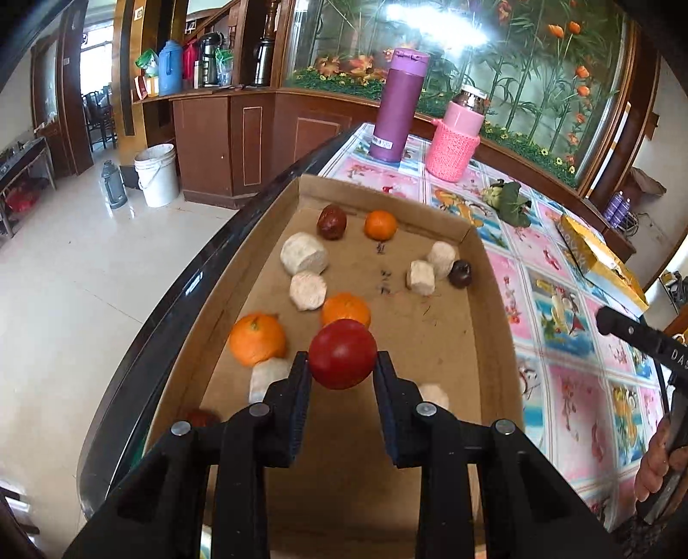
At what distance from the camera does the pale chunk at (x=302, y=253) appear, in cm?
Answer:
19.5 cm
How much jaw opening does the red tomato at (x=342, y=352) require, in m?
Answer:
0.031 m
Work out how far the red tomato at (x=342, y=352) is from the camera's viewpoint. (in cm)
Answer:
10.4 cm
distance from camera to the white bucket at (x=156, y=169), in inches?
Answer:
48.0 in
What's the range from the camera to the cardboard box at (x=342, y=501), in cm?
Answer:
11.5 cm
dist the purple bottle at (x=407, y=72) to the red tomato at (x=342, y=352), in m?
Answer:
0.436 m
